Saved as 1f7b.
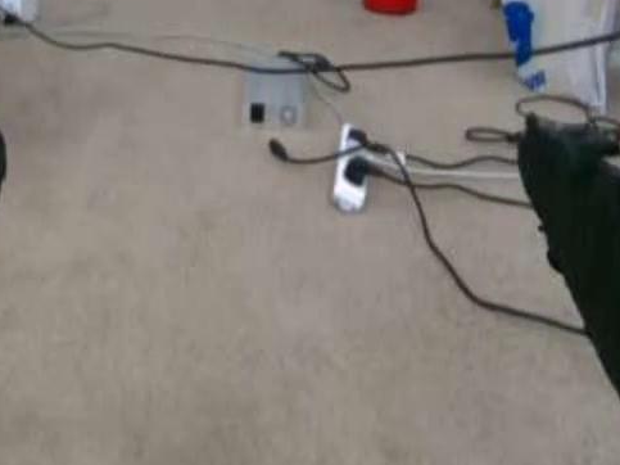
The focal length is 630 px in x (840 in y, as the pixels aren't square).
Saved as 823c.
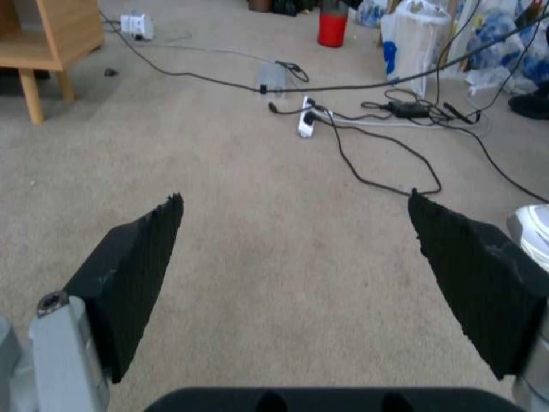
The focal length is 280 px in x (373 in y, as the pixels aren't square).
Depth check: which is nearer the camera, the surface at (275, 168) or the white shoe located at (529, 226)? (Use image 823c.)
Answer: Between the surface at (275, 168) and the white shoe located at (529, 226), the one more in the foreground is the white shoe located at (529, 226).
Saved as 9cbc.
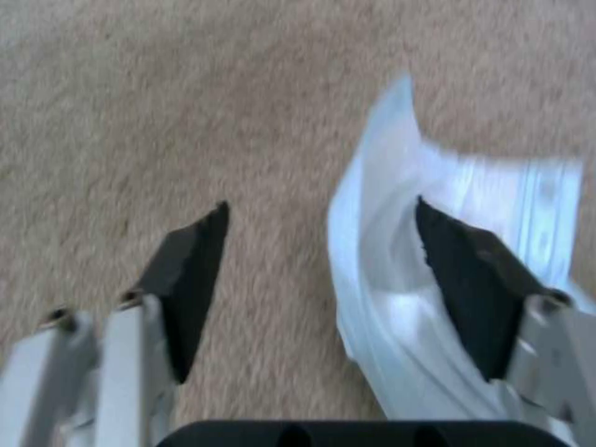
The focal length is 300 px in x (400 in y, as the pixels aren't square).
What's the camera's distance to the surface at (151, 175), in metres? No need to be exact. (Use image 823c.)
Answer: The surface at (151, 175) appears at a camera distance of 0.8 m.
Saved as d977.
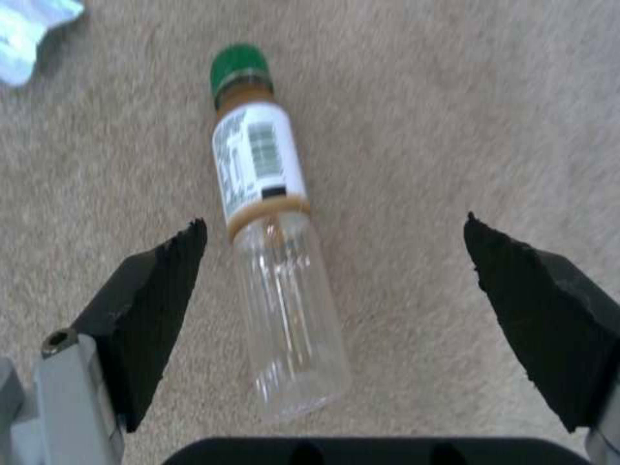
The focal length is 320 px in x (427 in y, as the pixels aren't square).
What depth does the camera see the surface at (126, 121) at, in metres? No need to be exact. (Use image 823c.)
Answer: By my estimate, the surface at (126, 121) is 1.0 m from the camera.
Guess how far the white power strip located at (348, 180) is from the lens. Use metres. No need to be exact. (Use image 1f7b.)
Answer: Looking through the camera, the white power strip located at (348, 180) is about 1.1 m away.
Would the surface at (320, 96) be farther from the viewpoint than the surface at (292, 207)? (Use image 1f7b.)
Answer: yes
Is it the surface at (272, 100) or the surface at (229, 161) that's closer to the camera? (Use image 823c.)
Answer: Measured from the camera, the closer of the surface at (272, 100) and the surface at (229, 161) is the surface at (229, 161).
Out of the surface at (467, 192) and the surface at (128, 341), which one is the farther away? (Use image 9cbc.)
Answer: Between the surface at (467, 192) and the surface at (128, 341), the object deeper in the scene is the surface at (467, 192).
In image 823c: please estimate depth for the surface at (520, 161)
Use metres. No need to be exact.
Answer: The camera depth at the surface at (520, 161) is 1.0 m.
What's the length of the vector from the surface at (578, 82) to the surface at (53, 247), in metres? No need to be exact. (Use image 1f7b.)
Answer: The segment joining the surface at (578, 82) and the surface at (53, 247) has a length of 1.2 m.
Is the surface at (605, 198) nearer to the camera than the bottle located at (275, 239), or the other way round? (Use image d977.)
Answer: Between the bottle located at (275, 239) and the surface at (605, 198), the one closer to the camera is the bottle located at (275, 239).
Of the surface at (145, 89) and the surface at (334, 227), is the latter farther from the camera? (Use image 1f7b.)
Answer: no
